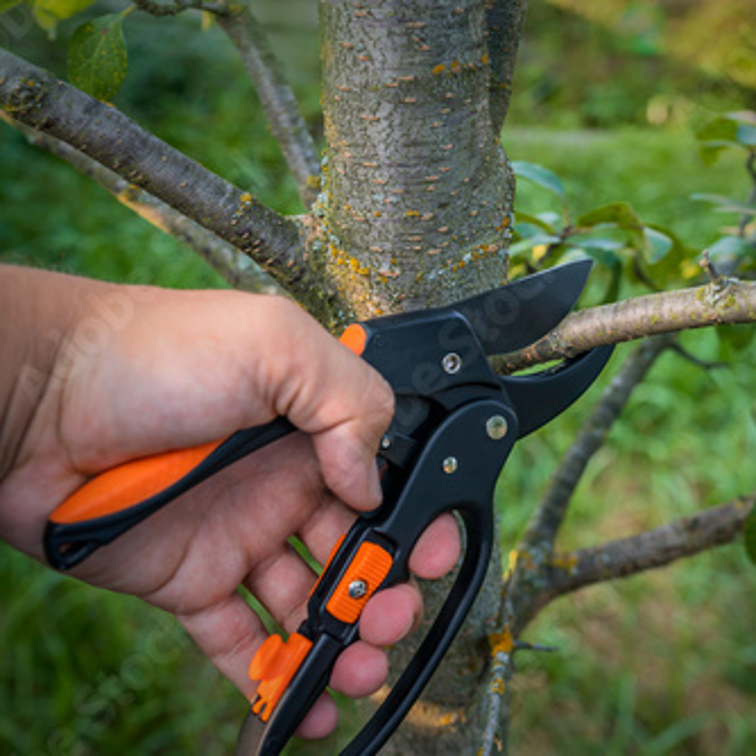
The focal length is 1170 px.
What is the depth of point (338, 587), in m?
0.394
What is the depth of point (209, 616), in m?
0.429
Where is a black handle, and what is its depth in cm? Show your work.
Location: (121, 521)
Edge pixels: (46, 555), (288, 422)
Span in pixels = sqrt((288 - 46)^2 + (555 - 422)^2) = 276 px
Actual span ≈ 8.2 cm
Distance = focal length * actual span / span in pixels = 1170 * 8.2 / 276 = 34.8 cm
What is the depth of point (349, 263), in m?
0.389
